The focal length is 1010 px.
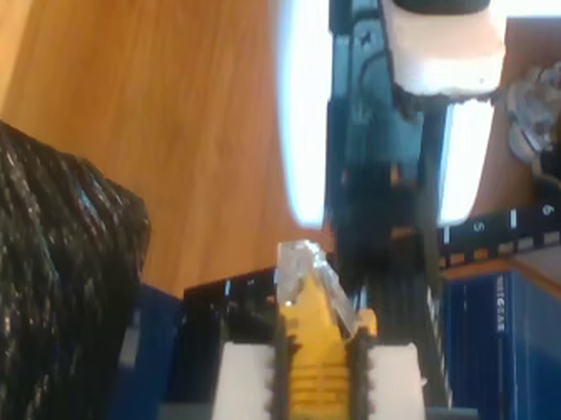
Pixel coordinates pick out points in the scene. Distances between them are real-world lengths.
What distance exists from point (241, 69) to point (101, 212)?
5.449 ft

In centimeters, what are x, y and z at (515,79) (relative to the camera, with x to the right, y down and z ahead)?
(76.3, -42.6, 326.3)

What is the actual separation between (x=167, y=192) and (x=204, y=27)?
40.2 cm

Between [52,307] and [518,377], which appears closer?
[518,377]

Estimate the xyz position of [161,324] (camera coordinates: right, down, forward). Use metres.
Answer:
(-0.083, 0.079, 0.721)

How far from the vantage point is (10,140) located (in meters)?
0.582

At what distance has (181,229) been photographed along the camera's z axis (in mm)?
2023

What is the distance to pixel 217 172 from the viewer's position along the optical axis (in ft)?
7.006

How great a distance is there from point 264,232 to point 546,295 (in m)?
1.644

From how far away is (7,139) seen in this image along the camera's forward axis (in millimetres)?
580

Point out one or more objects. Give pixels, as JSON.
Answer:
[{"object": "plug", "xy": [314, 282]}]

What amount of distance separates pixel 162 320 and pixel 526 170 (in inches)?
104.59

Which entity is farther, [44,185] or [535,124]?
[535,124]

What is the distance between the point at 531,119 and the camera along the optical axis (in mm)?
3203

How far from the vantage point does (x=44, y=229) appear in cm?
58.7

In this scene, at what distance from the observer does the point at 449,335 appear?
573mm

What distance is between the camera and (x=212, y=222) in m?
2.095
